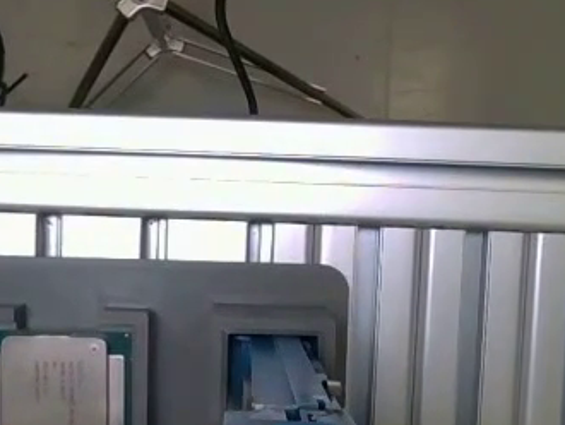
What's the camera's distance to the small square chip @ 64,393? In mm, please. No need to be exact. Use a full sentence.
Looking through the camera, the small square chip @ 64,393 is about 224 mm away.
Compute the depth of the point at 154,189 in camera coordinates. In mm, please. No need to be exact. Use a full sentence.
The distance between the lens and the point at 154,189 is 251 mm.
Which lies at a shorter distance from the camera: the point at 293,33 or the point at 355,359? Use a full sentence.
Of the point at 355,359 and the point at 293,33, the one nearer the lens is the point at 355,359.
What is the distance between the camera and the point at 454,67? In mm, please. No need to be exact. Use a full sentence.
Relative to the camera, the point at 454,67 sits at a depth of 1065 mm.
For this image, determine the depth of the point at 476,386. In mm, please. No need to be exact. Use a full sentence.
The image puts the point at 476,386 at a depth of 255 mm.
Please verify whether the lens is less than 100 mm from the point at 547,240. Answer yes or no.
no
